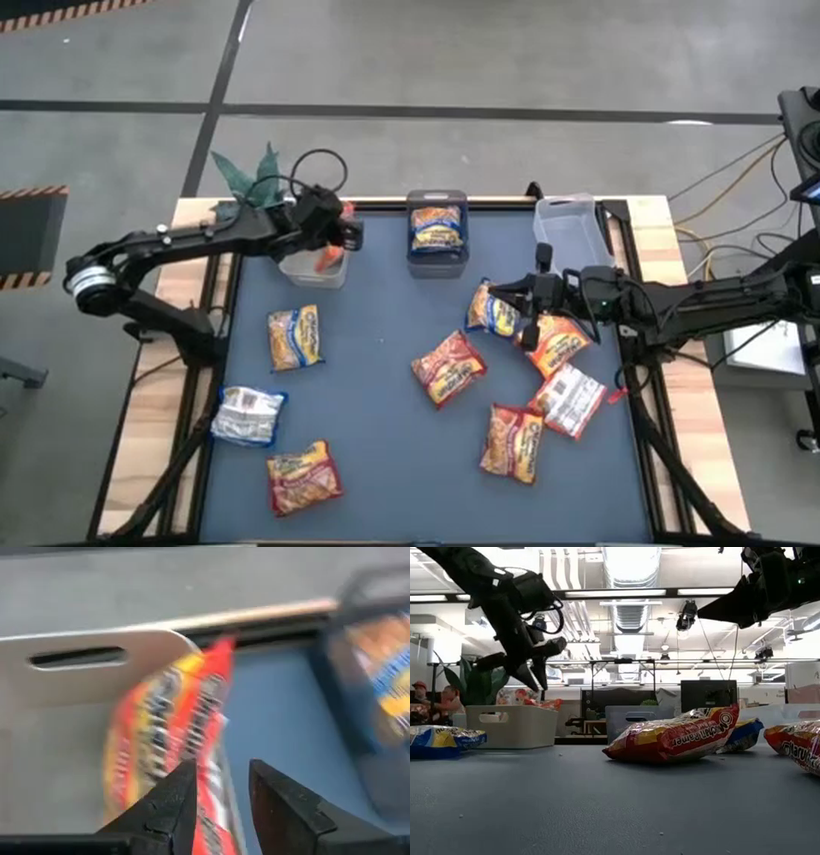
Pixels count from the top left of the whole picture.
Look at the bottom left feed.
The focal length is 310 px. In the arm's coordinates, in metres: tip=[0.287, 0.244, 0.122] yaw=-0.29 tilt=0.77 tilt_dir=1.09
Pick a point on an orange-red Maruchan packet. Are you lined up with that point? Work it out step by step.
Orange-red Maruchan packet: pixel (174, 725)
Going straight down, the gripper lands at: (204, 789)
Offset right in the picture: about -0.015 m
Offset up in the picture: about 0.026 m
Picture right, in the arm's axes = (cos(yaw), sin(yaw)) = (cos(-0.29), sin(-0.29)) = (0.958, -0.286)
Picture up, in the arm's axes = (-sin(yaw), cos(yaw)) = (0.286, 0.958)
Move = offset right * picture right + offset up * picture up = -0.015 * (0.958, -0.286) + 0.026 * (0.286, 0.958) = (-0.007, 0.029) m
New position = tip + move = (0.287, 0.244) + (-0.007, 0.029) = (0.280, 0.273) m
Length of the move = sqrt((-0.007)^2 + 0.029^2) = 0.030 m
Lined up (within 0.02 m)? 0.030 >= 0.02, so no
